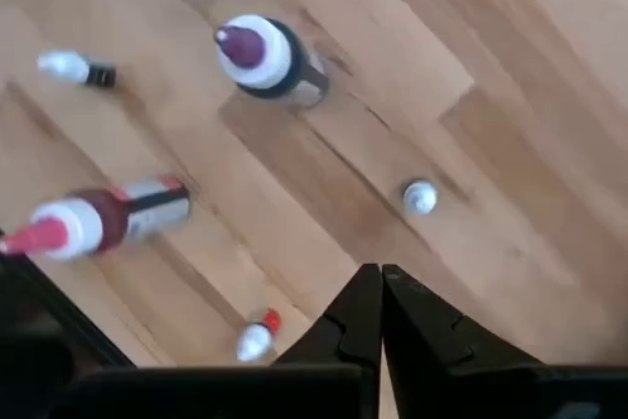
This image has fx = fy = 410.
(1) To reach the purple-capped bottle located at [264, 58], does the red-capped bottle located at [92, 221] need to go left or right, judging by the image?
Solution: Right
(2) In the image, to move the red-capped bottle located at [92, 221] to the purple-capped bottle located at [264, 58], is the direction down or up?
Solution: Up
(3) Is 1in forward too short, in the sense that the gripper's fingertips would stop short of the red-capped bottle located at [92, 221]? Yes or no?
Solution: Yes
